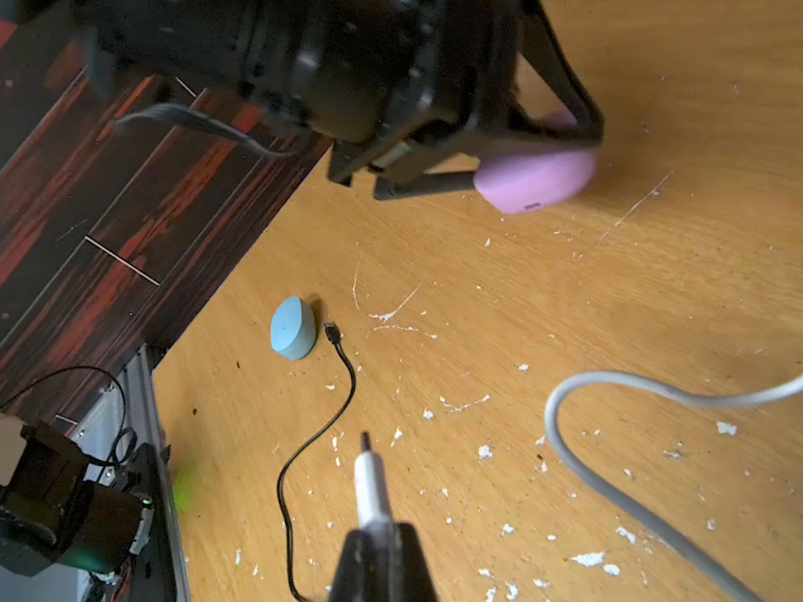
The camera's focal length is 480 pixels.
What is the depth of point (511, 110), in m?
0.18
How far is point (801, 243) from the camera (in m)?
0.23
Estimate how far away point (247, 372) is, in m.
0.49
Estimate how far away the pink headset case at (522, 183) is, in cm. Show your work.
Real span: about 5.5 cm
Endpoints: (476, 188), (591, 177)
Span in pixels = sqrt((591 - 476)^2 + (188 - 177)^2) = 116 px
Distance = focal length * real span / span in pixels = 480 * 5.5 / 116 = 22.8 cm
